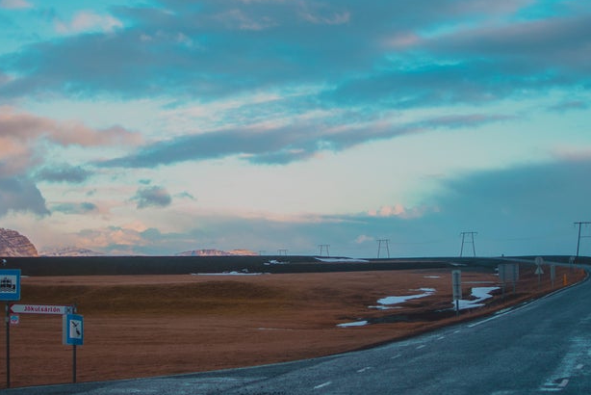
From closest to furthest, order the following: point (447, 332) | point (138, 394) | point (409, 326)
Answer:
point (138, 394), point (447, 332), point (409, 326)

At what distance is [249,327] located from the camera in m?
41.8

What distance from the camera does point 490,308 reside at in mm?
46683

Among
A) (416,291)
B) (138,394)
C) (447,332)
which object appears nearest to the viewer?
(138,394)

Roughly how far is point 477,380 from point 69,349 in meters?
18.0

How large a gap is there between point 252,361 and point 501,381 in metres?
9.13

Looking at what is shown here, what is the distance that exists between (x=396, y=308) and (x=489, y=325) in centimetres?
2190

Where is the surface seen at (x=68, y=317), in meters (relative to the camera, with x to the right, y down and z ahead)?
(-6.07, 3.21, 20.43)

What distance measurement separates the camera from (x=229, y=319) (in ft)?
159

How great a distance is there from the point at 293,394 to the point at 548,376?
20.7ft

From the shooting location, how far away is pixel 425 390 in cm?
1596

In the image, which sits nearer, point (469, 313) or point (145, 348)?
point (145, 348)

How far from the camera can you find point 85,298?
63965 millimetres

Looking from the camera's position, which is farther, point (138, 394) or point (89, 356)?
point (89, 356)

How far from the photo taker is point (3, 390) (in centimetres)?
1764

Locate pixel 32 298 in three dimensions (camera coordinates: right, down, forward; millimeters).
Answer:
(-23154, 8858, 67015)

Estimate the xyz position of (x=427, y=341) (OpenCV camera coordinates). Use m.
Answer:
(4.75, 5.17, 27.63)

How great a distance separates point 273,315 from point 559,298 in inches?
749

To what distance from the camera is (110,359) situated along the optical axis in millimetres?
25939

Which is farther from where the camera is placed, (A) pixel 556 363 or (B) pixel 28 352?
(B) pixel 28 352

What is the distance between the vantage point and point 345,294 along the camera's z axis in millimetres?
71158

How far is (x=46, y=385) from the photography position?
1844 cm

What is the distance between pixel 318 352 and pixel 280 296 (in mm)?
41798
